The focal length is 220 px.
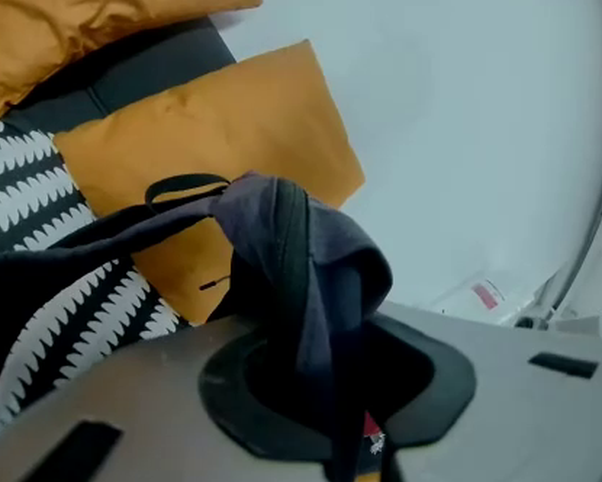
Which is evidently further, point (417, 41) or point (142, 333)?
point (417, 41)

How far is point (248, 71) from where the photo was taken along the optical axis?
30.6 cm

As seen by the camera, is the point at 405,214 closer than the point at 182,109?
No

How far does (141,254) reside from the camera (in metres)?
0.308

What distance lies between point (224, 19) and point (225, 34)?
37mm

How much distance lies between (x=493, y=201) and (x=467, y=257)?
1.031ft

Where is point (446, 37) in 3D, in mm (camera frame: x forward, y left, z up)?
(358, -401, 549)

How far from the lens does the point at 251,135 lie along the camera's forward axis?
32.3 centimetres

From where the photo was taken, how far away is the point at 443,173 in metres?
0.627

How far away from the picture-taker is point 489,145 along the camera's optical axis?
57.1 cm

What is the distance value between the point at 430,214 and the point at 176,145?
80.0 cm

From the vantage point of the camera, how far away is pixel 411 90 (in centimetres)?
46.0

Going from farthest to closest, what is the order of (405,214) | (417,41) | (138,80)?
1. (405,214)
2. (417,41)
3. (138,80)

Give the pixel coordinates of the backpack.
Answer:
(293,256)

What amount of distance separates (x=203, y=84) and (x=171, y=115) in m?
0.076

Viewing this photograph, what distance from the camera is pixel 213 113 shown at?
0.285 metres

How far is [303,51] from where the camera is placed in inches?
14.23

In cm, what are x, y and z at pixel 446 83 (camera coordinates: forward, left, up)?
(44.4, -42.2, 44.2)
